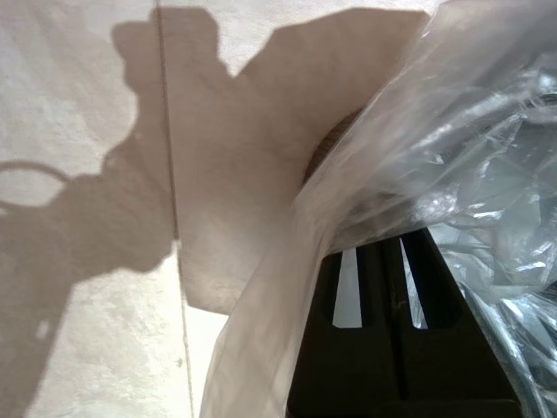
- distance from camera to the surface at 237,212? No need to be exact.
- 43 centimetres
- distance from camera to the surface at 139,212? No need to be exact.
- 43 centimetres
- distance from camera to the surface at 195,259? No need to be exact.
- 44 centimetres
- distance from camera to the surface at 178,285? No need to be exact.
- 44 centimetres
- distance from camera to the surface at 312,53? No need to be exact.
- 41 centimetres
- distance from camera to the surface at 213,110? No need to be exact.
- 41 centimetres
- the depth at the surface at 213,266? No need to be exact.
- 44 centimetres
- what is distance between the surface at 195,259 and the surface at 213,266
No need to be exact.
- 2 centimetres
